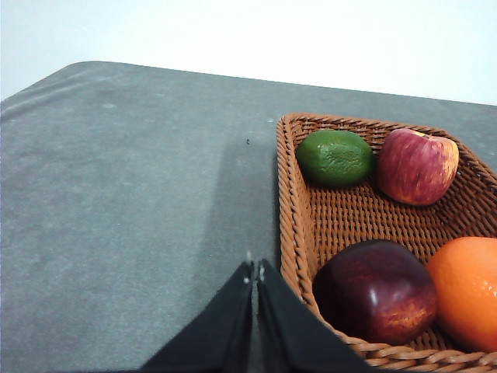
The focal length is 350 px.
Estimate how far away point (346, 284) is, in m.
0.199
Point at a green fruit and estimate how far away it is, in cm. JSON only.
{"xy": [335, 157], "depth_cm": 34.0}
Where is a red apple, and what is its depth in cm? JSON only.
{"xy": [416, 165], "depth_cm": 32.1}
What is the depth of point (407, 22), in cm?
66.3
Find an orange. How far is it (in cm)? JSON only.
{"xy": [467, 289], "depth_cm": 20.4}
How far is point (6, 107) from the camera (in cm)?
48.2
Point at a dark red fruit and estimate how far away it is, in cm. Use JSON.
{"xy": [377, 291], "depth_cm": 19.0}
